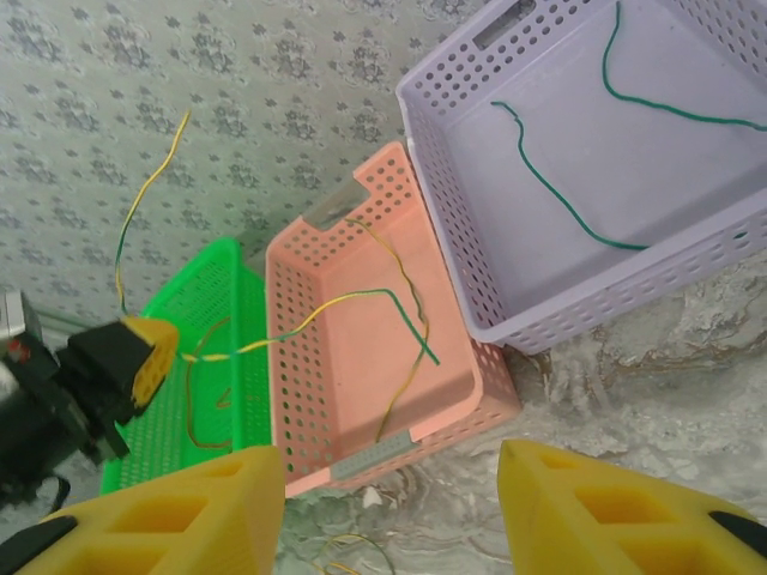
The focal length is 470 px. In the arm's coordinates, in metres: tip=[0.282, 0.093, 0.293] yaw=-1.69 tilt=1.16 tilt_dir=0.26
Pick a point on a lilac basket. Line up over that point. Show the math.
Lilac basket: at (662, 180)
Where the gripper would land: (700, 540)
Error right in the image ≈ 0.060 m (measured parallel to the ground, though from here the point appears left of the landing spot)
Error up in the image ≈ 0.245 m
Image right, in the arm's axes = (cos(yaw), sin(yaw)) = (cos(-1.69), sin(-1.69)) = (-0.119, -0.993)
Image up, in the arm's axes = (-sin(yaw), cos(yaw)) = (0.993, -0.119)
Move = error right · image right + error up · image up = 0.060 · (-0.119, -0.993) + 0.245 · (0.993, -0.119) = (0.236, -0.089) m
New position = tip + move = (0.282, 0.093) + (0.236, -0.089) = (0.518, 0.004) m
Length of the move = √(0.236² + (-0.089)²) = 0.252 m
Lined up before the move (within 0.02 m)? 0.252 ≥ 0.02, so no
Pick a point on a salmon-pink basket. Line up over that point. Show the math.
Salmon-pink basket: at (337, 374)
Where the gripper would land: (700, 540)
Error right in the image ≈ -0.292 m
Error up in the image ≈ 0.182 m
Image right, in the arm's axes = (cos(yaw), sin(yaw)) = (cos(-1.69), sin(-1.69)) = (-0.119, -0.993)
Image up, in the arm's axes = (-sin(yaw), cos(yaw)) = (0.993, -0.119)
Move = error right · image right + error up · image up = -0.292 · (-0.119, -0.993) + 0.182 · (0.993, -0.119) = (0.215, 0.268) m
New position = tip + move = (0.282, 0.093) + (0.215, 0.268) = (0.497, 0.361) m
Length of the move = √(0.215² + 0.268²) = 0.344 m
Lined up before the move (within 0.02 m)? 0.344 ≥ 0.02, so no
